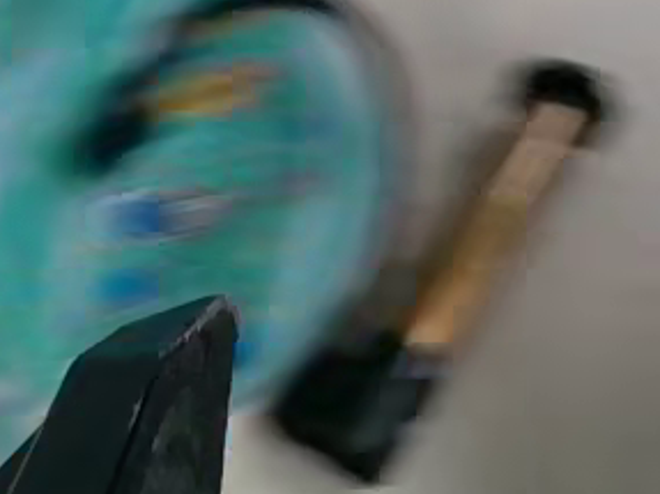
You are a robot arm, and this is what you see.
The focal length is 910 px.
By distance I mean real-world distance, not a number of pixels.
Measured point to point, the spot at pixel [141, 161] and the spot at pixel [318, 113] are 5.3 centimetres apart.
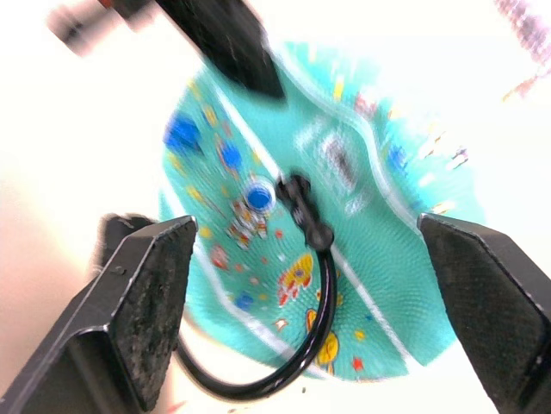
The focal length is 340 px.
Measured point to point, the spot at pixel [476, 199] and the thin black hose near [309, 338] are 9.3 centimetres apart.
